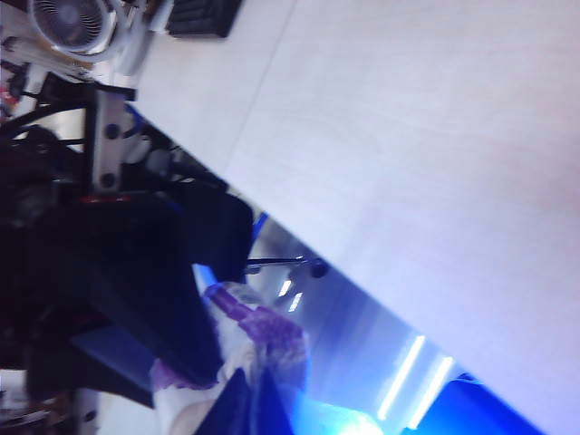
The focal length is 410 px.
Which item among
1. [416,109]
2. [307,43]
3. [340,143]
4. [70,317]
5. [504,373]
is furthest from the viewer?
[307,43]

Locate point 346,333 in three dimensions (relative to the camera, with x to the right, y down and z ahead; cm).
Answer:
(16.6, 38.1, 133.4)

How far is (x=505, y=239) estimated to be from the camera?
0.230m

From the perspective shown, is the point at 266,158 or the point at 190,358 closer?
the point at 190,358

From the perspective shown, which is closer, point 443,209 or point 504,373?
point 504,373

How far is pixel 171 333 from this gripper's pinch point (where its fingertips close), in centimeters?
5.4

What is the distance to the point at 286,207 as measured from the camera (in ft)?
1.352

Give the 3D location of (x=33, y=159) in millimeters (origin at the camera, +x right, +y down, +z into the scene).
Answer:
(-147, -32, 233)

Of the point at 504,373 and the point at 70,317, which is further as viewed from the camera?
the point at 504,373

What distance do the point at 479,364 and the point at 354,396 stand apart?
1122 mm

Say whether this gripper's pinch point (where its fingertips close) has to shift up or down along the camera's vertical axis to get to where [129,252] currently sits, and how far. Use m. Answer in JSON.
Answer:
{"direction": "up", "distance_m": 0.022}

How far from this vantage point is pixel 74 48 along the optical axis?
1.263 meters

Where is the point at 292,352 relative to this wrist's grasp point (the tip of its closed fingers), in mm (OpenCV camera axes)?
(8, 2, 22)

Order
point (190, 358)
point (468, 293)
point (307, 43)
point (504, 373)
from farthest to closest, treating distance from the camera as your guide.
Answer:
1. point (307, 43)
2. point (468, 293)
3. point (504, 373)
4. point (190, 358)

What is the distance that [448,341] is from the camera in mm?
240

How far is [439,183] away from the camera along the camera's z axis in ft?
0.906

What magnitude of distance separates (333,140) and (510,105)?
0.163 m

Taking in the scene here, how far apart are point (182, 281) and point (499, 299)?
6.62 inches

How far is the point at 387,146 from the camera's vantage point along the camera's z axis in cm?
32.4

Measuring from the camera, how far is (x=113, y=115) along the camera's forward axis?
0.164m

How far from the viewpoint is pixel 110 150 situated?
0.168 metres

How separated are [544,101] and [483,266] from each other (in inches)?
3.92

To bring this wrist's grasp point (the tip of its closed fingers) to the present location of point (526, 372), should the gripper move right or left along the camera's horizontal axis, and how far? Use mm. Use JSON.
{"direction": "right", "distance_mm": 123}

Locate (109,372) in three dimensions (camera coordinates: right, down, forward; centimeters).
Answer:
(-7.0, 5.9, 15.7)

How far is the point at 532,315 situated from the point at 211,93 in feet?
1.972

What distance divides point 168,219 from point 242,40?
1.756ft

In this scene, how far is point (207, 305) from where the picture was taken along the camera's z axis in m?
0.148
